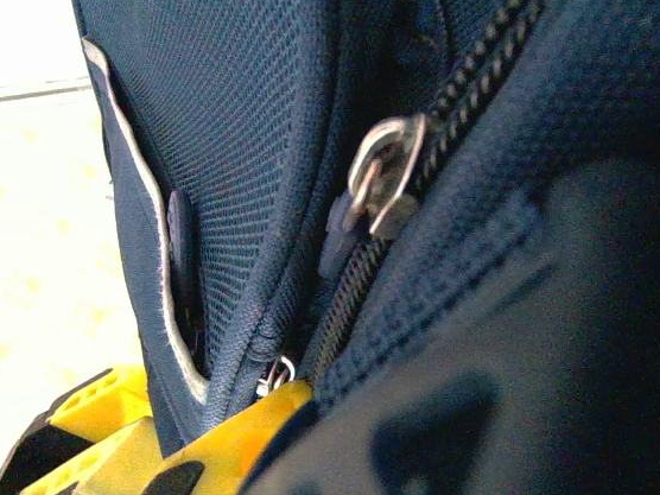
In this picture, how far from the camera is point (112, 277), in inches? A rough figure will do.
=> The distance between the lens and point (112, 277) is 28 in.
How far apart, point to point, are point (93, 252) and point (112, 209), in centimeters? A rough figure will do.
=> Going straight from point (93, 252) to point (112, 209) covers 7 cm.
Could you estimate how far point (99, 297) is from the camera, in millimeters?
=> Point (99, 297) lies at roughly 712 mm from the camera.
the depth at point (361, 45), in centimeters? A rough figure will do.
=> The distance between the lens and point (361, 45) is 10 cm.
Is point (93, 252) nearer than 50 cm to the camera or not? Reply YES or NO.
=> NO.
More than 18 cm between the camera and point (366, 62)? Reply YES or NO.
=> NO.
